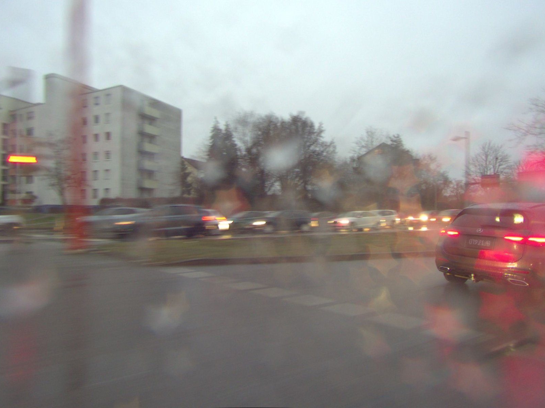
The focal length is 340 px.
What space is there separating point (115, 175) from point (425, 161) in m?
48.9

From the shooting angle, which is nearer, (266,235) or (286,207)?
(266,235)

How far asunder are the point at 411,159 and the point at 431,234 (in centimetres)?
6116

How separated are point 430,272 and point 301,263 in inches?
144

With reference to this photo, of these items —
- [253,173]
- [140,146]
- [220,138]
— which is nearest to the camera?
[220,138]

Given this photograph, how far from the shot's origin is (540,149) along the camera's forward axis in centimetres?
2763

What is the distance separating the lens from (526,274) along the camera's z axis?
16.2 ft

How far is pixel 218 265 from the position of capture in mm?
8225

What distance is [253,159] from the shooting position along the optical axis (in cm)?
3900

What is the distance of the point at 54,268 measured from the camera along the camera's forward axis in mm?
7324

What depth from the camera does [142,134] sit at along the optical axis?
52.6 meters

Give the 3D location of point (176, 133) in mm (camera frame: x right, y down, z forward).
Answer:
(-17294, -12333, 59916)

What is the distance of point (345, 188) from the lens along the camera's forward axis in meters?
46.6

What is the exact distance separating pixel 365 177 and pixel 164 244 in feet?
147

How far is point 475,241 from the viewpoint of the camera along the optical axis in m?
5.37

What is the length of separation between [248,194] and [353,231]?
76.8 ft

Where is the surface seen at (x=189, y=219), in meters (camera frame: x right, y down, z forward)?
(-3.72, 0.67, 14.85)

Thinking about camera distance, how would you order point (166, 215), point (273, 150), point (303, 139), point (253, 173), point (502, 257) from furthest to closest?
point (303, 139) > point (273, 150) > point (253, 173) > point (166, 215) > point (502, 257)

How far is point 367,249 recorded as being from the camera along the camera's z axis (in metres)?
10.4

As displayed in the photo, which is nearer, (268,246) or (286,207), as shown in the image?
(268,246)

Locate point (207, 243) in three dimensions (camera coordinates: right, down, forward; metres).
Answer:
(-2.22, 1.32, 11.40)

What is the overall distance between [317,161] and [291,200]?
6409 millimetres

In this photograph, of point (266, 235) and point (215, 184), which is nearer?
point (266, 235)
